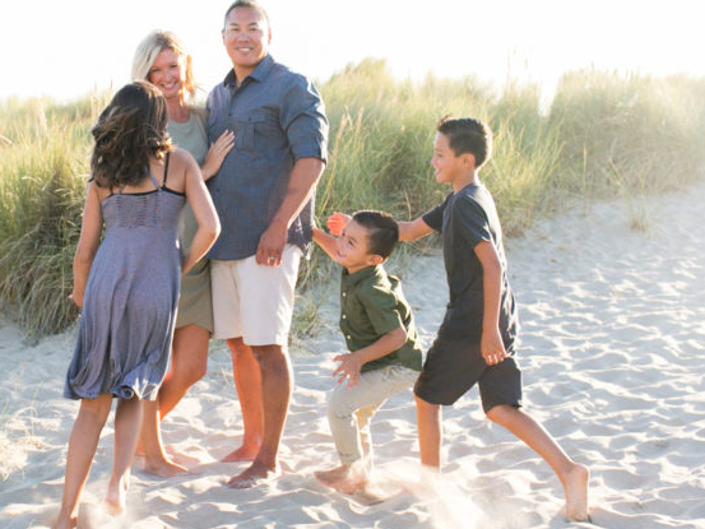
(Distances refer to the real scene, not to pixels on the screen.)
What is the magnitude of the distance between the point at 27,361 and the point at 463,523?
3359mm

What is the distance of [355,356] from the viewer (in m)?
4.01

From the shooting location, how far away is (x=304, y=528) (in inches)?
155

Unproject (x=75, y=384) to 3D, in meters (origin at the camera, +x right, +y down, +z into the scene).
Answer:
(-1.06, 0.46, 3.71)

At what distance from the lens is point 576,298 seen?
835 centimetres

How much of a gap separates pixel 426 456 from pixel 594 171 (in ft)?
26.2

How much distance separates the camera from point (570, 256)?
9.55 meters

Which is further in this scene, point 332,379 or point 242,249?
point 332,379

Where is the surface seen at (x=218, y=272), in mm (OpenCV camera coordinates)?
(-592, 33, 4303)

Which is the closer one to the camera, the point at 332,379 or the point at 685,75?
the point at 332,379

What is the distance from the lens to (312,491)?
14.2 ft

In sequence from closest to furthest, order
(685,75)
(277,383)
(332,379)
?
(277,383), (332,379), (685,75)

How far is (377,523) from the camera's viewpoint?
4.03 m

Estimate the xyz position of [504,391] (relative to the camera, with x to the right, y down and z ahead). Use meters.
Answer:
(0.60, 0.50, 3.97)

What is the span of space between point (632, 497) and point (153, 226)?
2407 mm

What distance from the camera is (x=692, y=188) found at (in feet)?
40.0

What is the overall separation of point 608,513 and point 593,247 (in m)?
5.82

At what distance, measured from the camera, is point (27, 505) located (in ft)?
13.5

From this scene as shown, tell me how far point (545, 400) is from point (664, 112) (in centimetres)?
761

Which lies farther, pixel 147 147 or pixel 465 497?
pixel 465 497

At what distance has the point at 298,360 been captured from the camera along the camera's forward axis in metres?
6.65

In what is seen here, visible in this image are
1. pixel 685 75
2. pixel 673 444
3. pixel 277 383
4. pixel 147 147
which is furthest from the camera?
pixel 685 75

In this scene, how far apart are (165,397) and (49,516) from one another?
2.66ft
